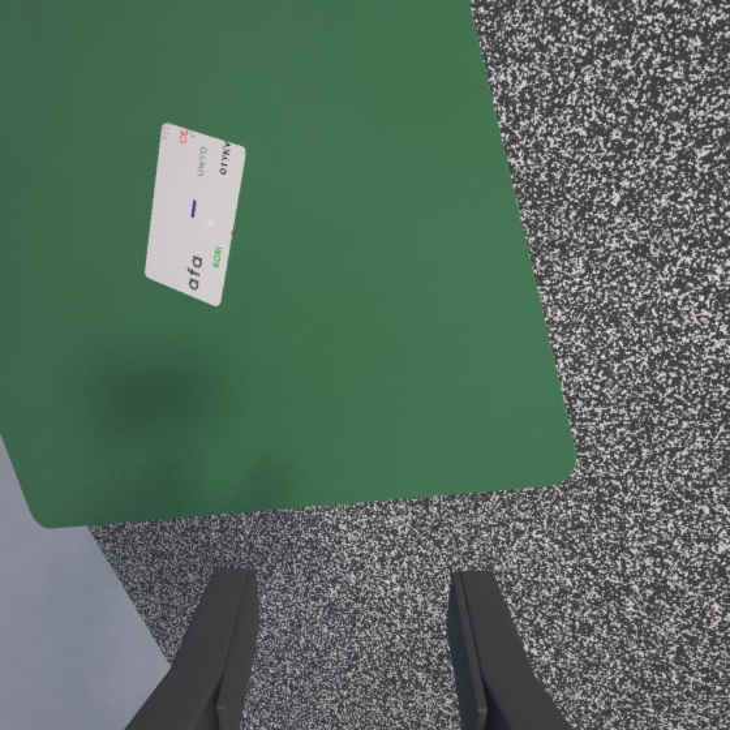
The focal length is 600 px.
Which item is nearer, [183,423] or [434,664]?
[434,664]

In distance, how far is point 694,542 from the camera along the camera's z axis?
26.2 cm

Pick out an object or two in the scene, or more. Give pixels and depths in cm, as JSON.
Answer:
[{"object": "card", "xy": [193, 211], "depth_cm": 32.5}]

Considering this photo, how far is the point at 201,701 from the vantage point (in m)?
0.087

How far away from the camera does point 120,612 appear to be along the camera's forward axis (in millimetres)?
1719

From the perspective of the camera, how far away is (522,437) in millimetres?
281

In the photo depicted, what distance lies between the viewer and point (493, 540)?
0.990 ft

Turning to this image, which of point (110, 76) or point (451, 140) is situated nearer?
point (451, 140)

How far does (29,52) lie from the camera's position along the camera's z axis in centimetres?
34.7

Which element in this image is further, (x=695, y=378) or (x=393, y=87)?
(x=393, y=87)

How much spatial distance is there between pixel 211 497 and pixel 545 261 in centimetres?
24.2

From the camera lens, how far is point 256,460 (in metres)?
0.352

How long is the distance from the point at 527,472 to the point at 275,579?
0.176 metres

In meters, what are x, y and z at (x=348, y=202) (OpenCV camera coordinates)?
(-0.008, -0.077, 0.288)

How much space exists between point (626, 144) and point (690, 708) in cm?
25.5

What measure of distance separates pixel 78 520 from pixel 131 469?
7.6 cm

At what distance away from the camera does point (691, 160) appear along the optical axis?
0.747 ft

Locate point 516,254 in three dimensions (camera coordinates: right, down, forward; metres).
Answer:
(0.066, -0.048, 0.262)
